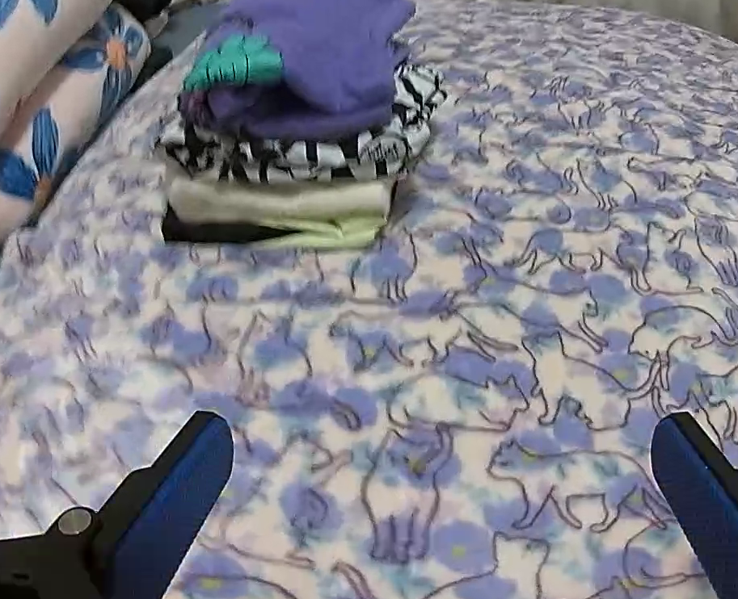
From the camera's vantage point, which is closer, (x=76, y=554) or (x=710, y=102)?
(x=76, y=554)

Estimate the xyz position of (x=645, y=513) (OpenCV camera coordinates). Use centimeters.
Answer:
(21.3, 17.4, 32.7)

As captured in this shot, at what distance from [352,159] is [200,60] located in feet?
0.684

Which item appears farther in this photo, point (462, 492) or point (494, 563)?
point (462, 492)

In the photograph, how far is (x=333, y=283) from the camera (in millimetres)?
516

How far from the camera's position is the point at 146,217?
608 mm

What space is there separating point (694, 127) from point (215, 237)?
31.47 inches

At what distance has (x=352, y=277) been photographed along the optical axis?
1.704 ft

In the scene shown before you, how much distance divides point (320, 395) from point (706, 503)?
0.368 meters

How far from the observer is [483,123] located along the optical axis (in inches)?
27.92

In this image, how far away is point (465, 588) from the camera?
30.7 centimetres

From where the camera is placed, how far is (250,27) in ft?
1.613

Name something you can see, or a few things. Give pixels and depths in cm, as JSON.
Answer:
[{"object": "purple garment", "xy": [318, 43], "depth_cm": 50.3}, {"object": "purple cat-print blanket", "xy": [559, 335], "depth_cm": 45.5}]

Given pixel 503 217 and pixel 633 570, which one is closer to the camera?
pixel 633 570

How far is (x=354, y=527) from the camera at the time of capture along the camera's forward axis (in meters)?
0.346

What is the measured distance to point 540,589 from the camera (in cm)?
29.9

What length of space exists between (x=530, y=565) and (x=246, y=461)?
0.236 metres

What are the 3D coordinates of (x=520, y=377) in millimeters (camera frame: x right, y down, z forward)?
(133, 70, 427)
